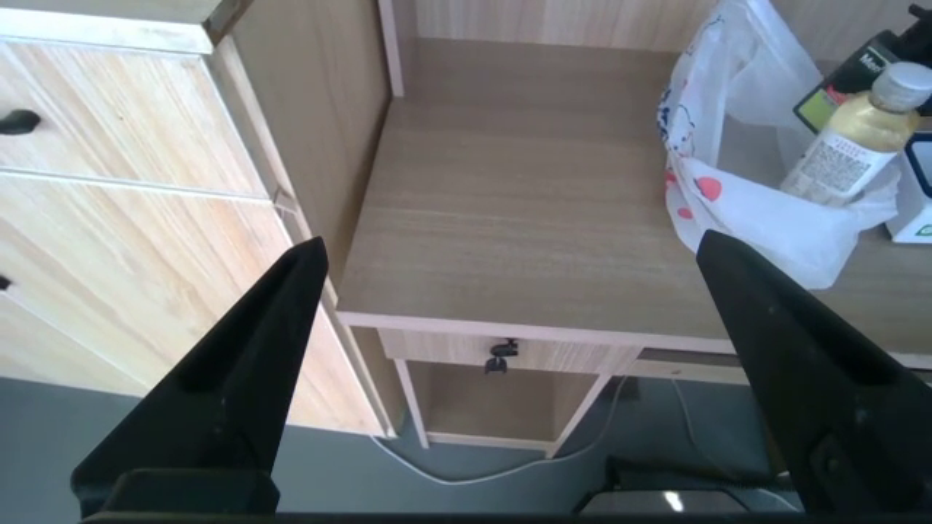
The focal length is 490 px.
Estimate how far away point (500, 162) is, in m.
0.567
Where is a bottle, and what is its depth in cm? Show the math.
Pixel: (871, 124)
Opposite edges: (834, 113), (892, 156)
Apparent size = √((892 - 834)² + (156 - 113)²) = 72 px
Real size ≈ 6.0 cm
Distance from the camera = focal length × real size / apparent size = 490 × 6.0 / 72 = 40.8 cm
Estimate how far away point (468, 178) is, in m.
0.552
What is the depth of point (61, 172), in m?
0.398
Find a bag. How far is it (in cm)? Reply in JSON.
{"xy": [736, 137], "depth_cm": 59.3}
